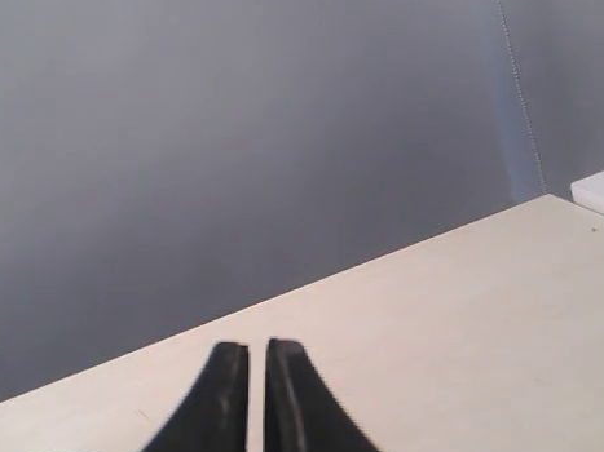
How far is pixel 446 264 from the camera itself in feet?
2.107

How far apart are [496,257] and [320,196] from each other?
343mm

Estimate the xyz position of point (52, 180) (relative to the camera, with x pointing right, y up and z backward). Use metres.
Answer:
(-0.332, 0.061, -0.829)

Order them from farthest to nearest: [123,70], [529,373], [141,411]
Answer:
[123,70] → [141,411] → [529,373]

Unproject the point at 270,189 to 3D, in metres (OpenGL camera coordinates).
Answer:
(-0.044, 0.052, -0.899)

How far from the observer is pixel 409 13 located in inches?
33.43

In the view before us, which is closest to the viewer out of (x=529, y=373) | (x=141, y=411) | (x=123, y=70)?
(x=529, y=373)

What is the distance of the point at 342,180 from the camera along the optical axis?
91.5 centimetres

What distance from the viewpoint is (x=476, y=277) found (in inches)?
23.67

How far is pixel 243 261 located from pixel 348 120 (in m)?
0.252

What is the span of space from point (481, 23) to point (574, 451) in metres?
0.632

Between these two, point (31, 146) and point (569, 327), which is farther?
point (31, 146)

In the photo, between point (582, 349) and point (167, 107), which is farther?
point (167, 107)

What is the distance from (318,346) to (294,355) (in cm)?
47.5

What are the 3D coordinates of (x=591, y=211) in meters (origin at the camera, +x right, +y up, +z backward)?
(0.283, 0.015, -0.650)

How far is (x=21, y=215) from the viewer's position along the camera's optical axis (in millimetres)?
836

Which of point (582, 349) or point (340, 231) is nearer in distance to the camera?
point (582, 349)

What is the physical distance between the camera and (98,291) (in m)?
0.896

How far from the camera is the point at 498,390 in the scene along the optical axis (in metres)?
0.452

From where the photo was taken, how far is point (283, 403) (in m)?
0.092

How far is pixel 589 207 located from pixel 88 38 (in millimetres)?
608

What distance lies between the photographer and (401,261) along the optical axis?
0.678m

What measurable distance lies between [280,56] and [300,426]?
0.791 m
